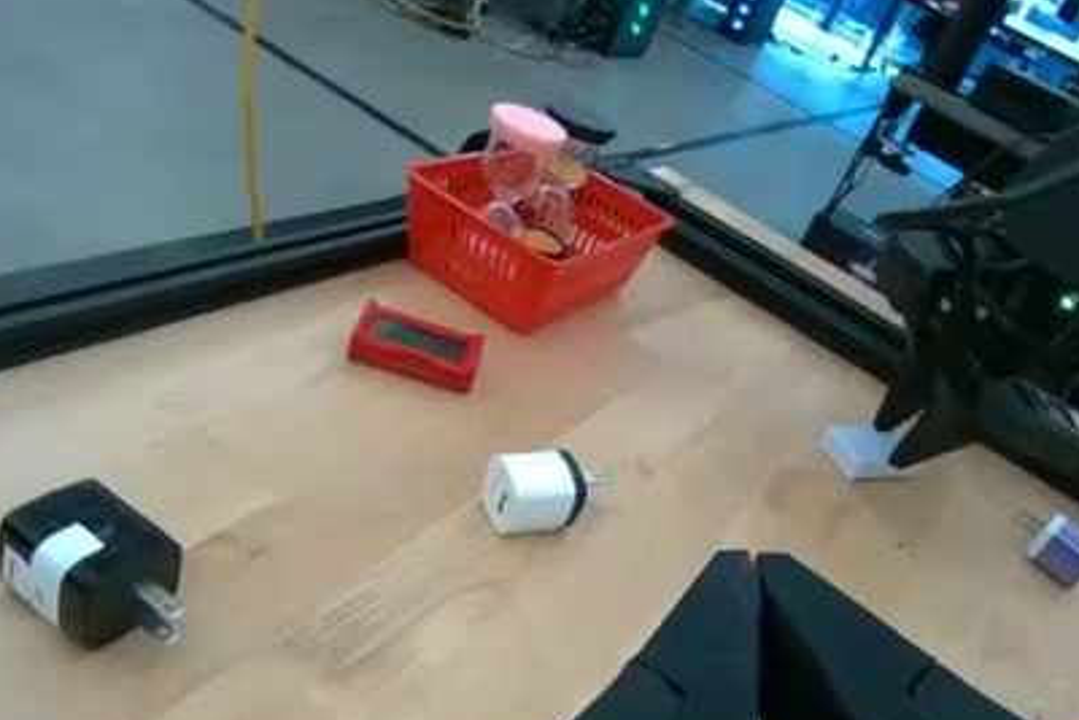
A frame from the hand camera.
Figure out the length of the black plug seen at column 84, row 562. Roughly is fine. Reply in plain English.
Answer:
The overall length of the black plug seen at column 84, row 562 works out to 6 centimeters.
Hey, which is nearer the camera, the white plug seen at column 527, row 492 or the red flat block seen at column 416, row 341? Reply in plain English.
Answer:
Between the red flat block seen at column 416, row 341 and the white plug seen at column 527, row 492, the nearer to the camera turns out to be the white plug.
Please estimate how far the red flat block seen at column 416, row 341 lies from the white plug seen at column 527, row 492. Roughly is fine. Reply in plain English.
Answer:
The white plug seen at column 527, row 492 lies at a distance from the red flat block seen at column 416, row 341 of about 12 centimeters.
